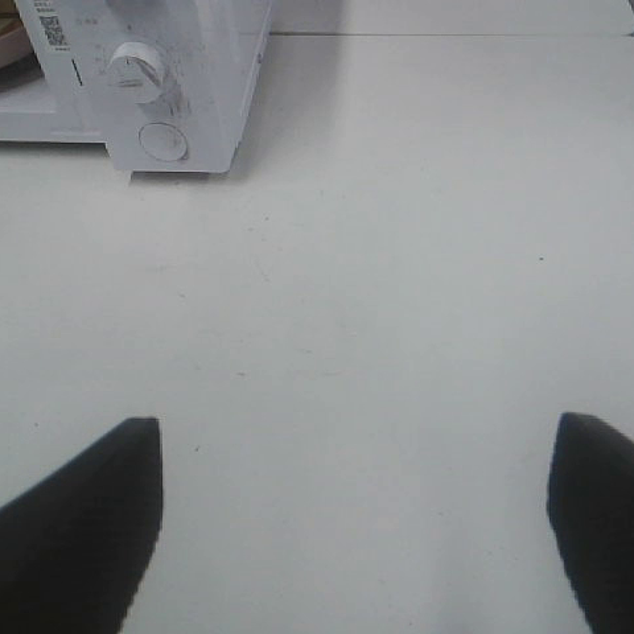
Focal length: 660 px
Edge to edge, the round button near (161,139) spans 35 mm.
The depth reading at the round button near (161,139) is 500 mm.
